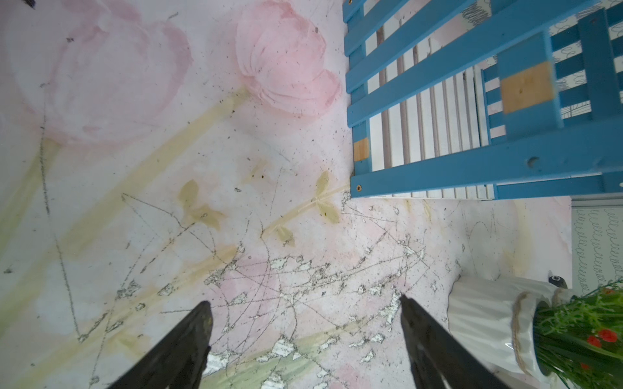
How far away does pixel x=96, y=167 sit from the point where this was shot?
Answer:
It's 5.2 in away.
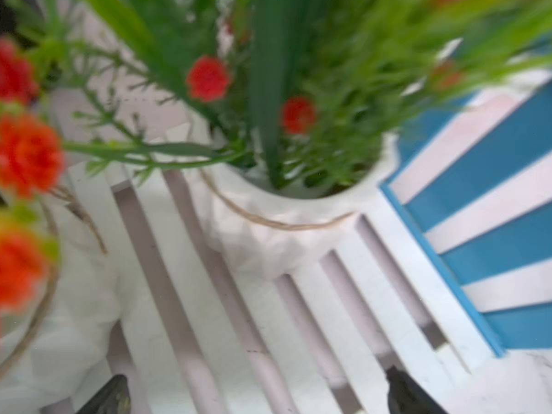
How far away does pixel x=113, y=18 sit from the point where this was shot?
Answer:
It's 2.5 in away.
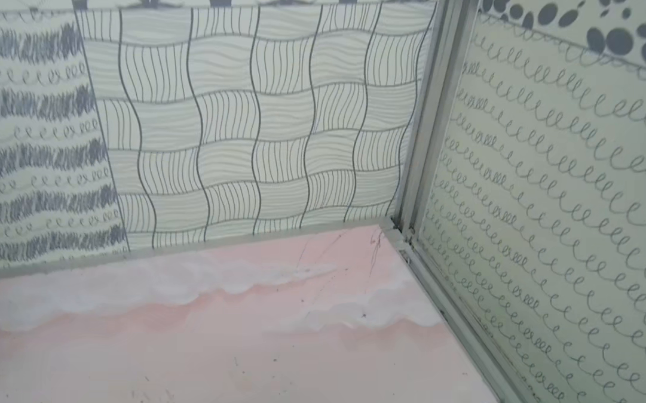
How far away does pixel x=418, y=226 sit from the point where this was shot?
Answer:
It's 24.0 in away.
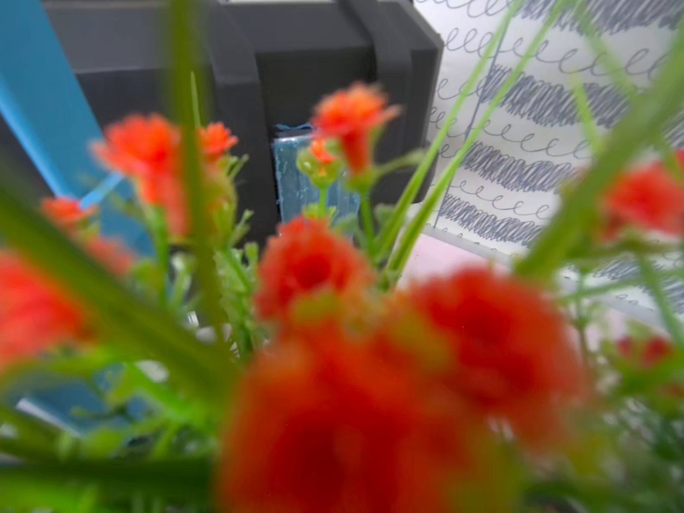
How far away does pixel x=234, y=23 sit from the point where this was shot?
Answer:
It's 4.4 in away.
